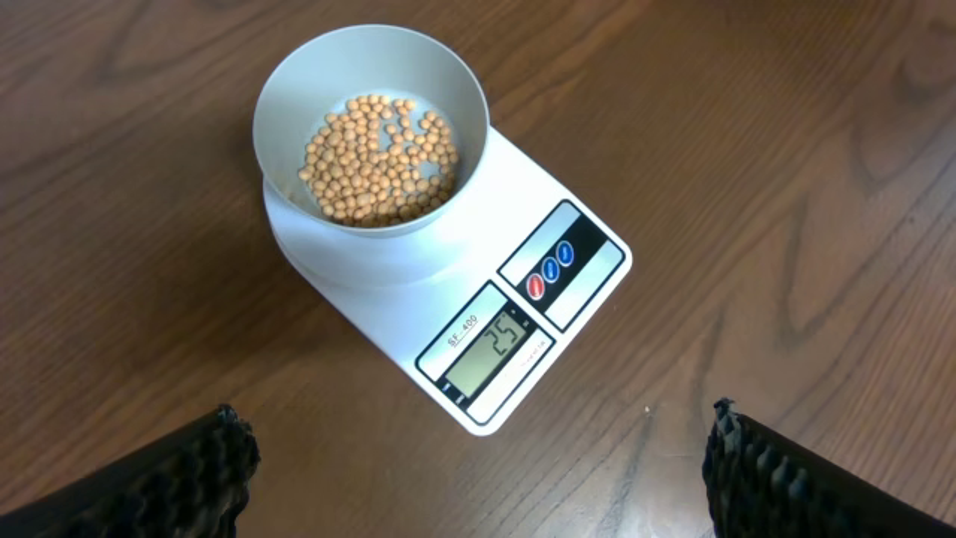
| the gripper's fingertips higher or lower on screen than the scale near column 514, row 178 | Lower. |
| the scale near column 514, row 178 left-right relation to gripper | Right. |
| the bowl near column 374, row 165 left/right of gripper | Left. |
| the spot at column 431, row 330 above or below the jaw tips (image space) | Above. |
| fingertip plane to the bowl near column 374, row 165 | 21.1 cm. |
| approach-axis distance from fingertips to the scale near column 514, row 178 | 23.5 cm. |
